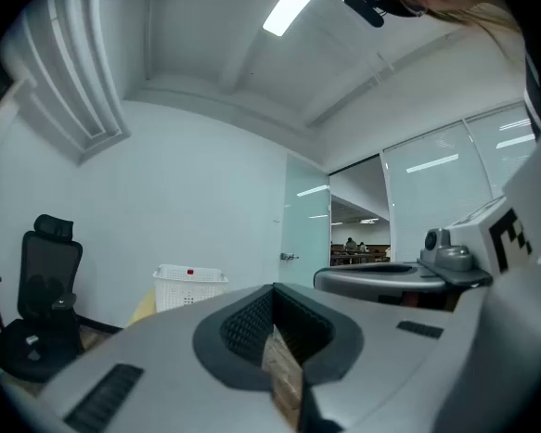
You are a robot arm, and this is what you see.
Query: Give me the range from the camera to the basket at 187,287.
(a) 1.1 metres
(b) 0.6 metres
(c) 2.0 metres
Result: (b) 0.6 metres
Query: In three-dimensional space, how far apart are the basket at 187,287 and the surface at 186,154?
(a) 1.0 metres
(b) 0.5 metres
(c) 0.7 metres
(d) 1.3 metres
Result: (d) 1.3 metres
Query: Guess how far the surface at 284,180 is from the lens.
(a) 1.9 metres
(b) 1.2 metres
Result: (a) 1.9 metres
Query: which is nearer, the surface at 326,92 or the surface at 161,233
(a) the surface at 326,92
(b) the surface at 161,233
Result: (b) the surface at 161,233
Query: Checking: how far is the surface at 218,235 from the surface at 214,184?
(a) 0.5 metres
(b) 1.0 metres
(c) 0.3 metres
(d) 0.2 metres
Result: (a) 0.5 metres
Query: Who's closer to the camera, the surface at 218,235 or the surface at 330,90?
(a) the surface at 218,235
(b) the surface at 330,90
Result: (a) the surface at 218,235
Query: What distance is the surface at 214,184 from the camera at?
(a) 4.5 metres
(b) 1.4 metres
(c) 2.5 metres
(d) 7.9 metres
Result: (b) 1.4 metres
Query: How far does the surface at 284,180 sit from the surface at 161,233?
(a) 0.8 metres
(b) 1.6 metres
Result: (b) 1.6 metres
